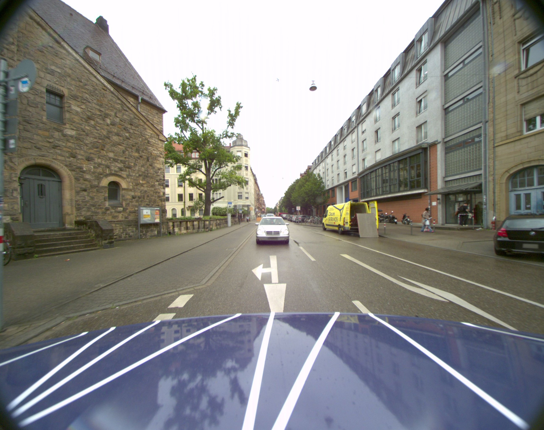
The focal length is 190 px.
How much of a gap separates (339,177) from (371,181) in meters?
15.4

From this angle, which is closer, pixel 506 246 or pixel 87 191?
pixel 506 246

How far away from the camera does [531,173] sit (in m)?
12.0

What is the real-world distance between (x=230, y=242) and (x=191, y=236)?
425 centimetres

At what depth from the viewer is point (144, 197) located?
11936 mm

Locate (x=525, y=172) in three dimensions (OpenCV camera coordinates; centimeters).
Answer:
(1449, -256, 1095)

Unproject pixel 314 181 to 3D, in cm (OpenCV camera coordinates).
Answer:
(911, -783, 4188)

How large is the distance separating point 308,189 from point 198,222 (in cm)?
3033

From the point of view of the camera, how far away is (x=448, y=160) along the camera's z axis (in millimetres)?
15743

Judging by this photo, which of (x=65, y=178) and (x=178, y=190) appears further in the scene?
(x=178, y=190)

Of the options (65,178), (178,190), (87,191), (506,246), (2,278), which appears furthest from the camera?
(178,190)

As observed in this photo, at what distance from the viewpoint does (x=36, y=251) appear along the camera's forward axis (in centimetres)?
683

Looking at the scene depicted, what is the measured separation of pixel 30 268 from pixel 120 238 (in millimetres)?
4921

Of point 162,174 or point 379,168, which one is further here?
point 379,168

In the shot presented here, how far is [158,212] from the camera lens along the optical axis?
12480 mm

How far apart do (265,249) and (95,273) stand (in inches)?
235

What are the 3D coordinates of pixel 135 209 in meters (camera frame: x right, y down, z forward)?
(-8.29, -0.45, 11.49)

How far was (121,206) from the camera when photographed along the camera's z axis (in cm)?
1088

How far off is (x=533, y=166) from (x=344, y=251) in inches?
474

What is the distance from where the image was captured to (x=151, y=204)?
12437 mm

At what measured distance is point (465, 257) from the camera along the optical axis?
725 cm

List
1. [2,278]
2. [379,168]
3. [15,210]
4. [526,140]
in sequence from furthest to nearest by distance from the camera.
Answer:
1. [379,168]
2. [526,140]
3. [15,210]
4. [2,278]

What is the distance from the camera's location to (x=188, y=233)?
49.3ft
